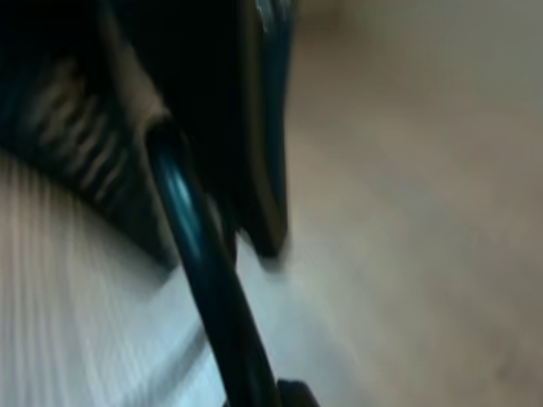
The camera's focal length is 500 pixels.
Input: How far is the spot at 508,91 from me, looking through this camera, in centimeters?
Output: about 60.1 cm
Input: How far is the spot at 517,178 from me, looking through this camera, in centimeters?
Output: about 49.4 cm
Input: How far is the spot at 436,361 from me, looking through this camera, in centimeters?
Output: about 31.8 cm
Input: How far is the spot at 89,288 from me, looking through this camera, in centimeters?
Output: about 34.1 cm
